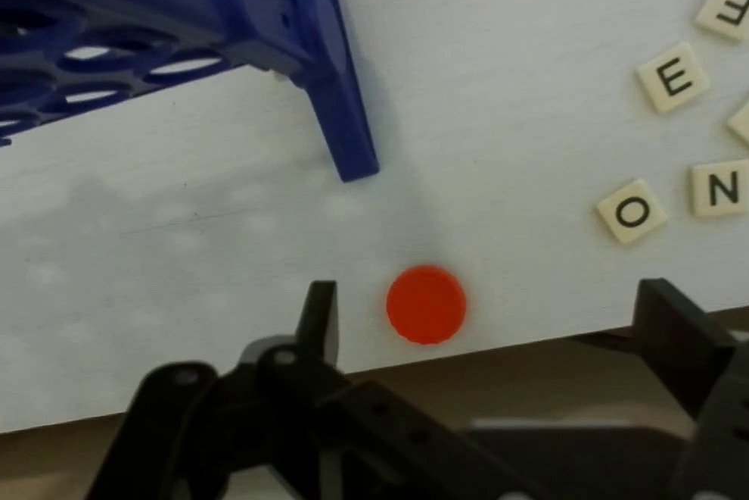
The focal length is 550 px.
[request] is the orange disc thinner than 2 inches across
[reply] yes
